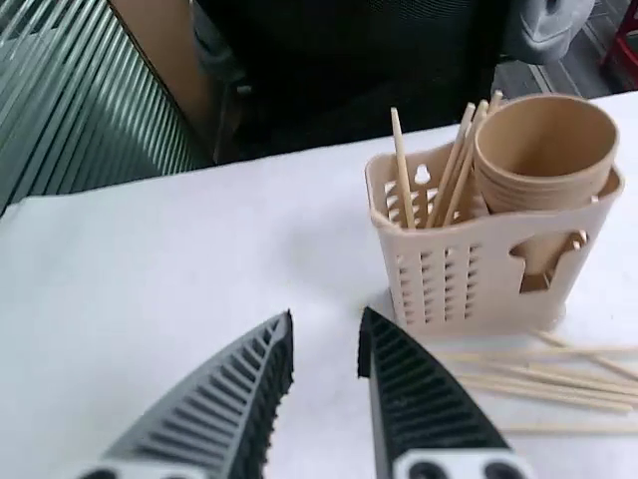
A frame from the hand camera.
Query: please estimate depth for the spot at (108, 397)
I need it in centimetres. Return JSON.
Result: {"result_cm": 42.5}
Query: Identify the one closer to the camera: the spot at (56, 85) or the basket at pixel (470, 270). Return JSON.
Result: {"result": "basket at pixel (470, 270)"}
Query: What is the Euclidean distance between the spot at (118, 48) and the basket at pixel (470, 270), in centimetres? Return JSON.
Result: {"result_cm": 99.3}
Query: What depth would a depth sensor at the camera report for the spot at (482, 328), in centimetres? Return JSON.
Result: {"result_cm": 37.2}
Query: What depth does the camera see the spot at (118, 48) at, in centimetres? Return JSON.
Result: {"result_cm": 100.1}
Query: Farther one, the spot at (608, 223) or the spot at (391, 356)? Return JSON.
Result: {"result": "spot at (608, 223)"}
